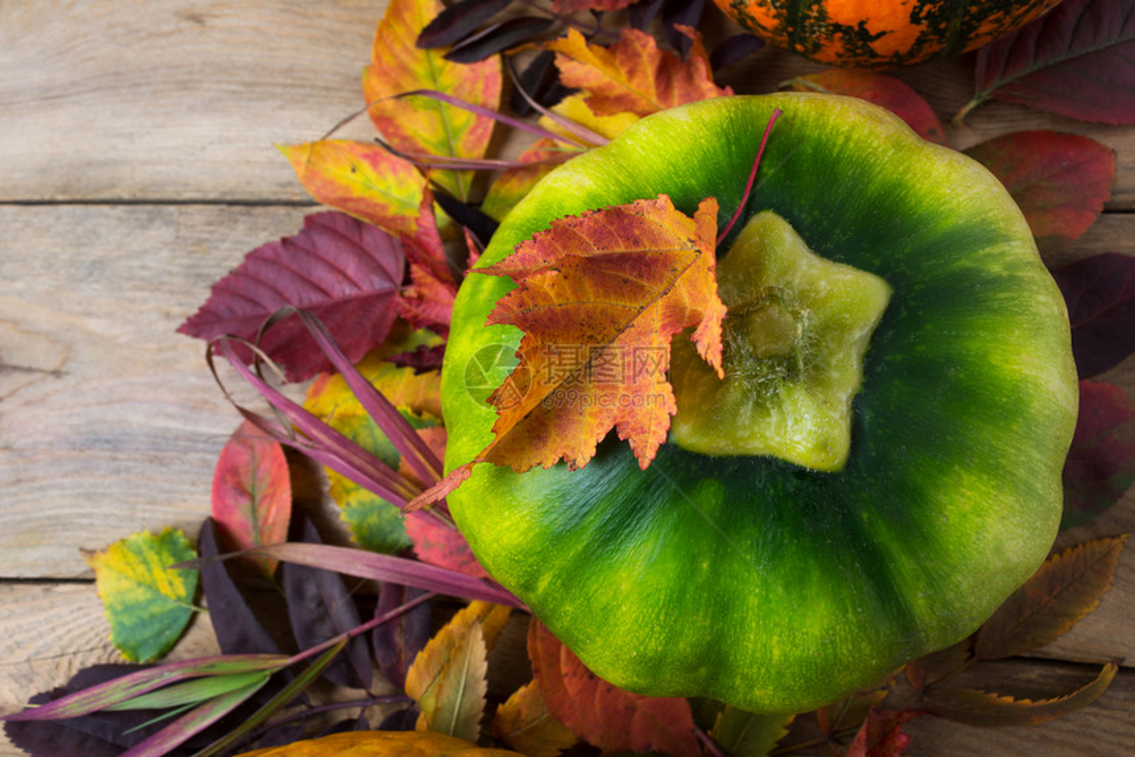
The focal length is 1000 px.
Between the red leaf at [313, 284] and the green pumpkin at [759, 511], the one that lies farther from the camera is the red leaf.
The red leaf at [313, 284] has a width of 5.6 centimetres.
From the viewpoint of this photo, the maple leaf at [598, 333] is 27.9 centimetres away.
In reality, the green pumpkin at [759, 511] is 18.4 centimetres wide.
